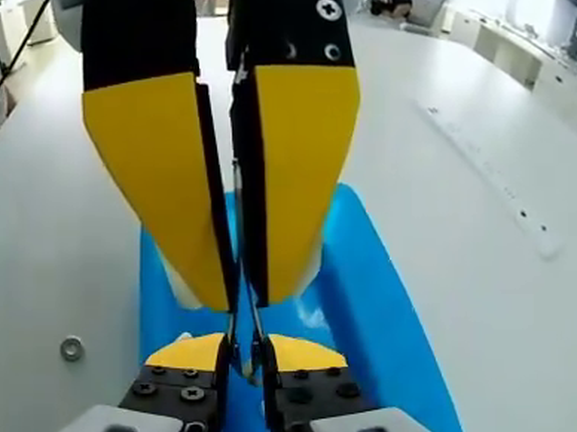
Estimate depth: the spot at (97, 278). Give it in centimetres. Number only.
17.5
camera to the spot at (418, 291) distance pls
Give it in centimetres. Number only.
20.4
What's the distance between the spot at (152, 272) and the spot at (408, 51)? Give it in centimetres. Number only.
71.1
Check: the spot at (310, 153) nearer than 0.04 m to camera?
no
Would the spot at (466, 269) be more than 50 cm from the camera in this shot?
no
